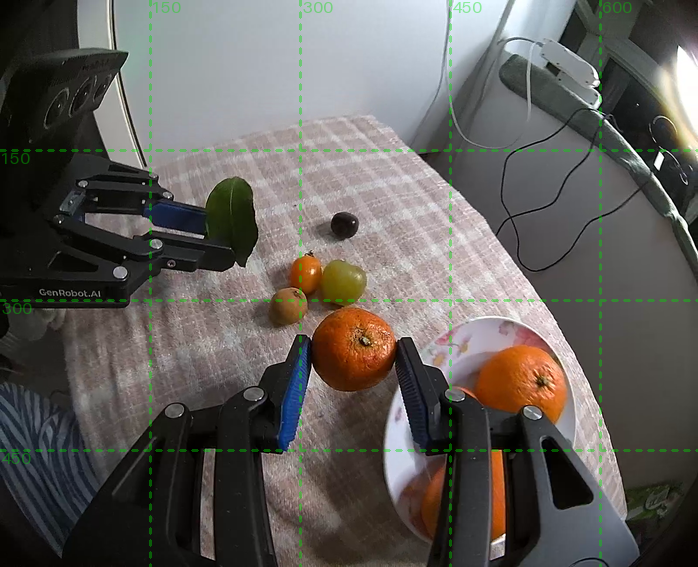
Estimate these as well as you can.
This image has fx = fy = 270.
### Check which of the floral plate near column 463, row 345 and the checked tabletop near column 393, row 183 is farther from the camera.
The checked tabletop

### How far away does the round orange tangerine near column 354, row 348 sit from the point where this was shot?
Roughly 4.1 in

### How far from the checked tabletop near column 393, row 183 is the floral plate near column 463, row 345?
Roughly 7.5 in

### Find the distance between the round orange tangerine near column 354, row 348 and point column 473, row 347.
Roughly 4.6 in

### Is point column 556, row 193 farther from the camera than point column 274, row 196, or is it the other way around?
Point column 556, row 193

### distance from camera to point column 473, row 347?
Roughly 7.0 in

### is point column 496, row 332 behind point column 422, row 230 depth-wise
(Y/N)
N

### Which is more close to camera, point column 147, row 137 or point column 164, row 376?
Point column 164, row 376

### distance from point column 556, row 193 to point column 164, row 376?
Roughly 23.7 in

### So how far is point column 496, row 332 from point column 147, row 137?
Roughly 16.8 in

